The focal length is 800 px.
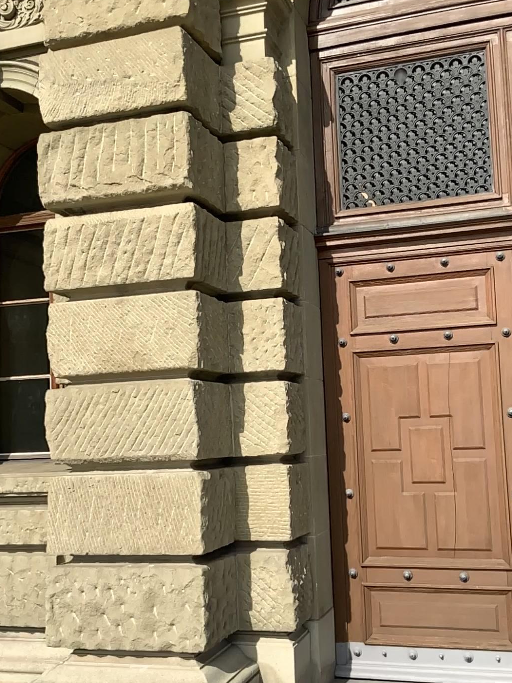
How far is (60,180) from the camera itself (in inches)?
184

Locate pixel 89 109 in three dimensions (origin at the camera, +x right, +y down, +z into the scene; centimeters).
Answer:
(-97, -136, 473)

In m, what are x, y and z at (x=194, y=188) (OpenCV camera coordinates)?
(-0.37, -0.92, 4.79)

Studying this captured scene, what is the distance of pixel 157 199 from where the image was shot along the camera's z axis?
4.63 m

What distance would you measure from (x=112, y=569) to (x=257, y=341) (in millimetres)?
1544

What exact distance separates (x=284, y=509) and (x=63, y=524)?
1291mm

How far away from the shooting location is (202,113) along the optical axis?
483cm

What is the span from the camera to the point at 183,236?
467 cm

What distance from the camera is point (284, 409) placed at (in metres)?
4.85

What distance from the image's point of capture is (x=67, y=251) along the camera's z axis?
15.2 ft

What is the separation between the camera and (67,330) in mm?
4614

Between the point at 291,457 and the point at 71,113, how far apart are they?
2436 millimetres

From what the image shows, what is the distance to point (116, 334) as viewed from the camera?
4.57 meters

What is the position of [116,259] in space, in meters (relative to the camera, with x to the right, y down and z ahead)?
(-0.80, -0.47, 4.60)

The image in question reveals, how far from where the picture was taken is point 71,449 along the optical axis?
178 inches
